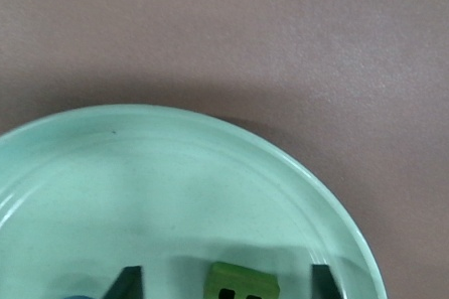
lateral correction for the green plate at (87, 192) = left
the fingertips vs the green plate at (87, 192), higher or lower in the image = lower
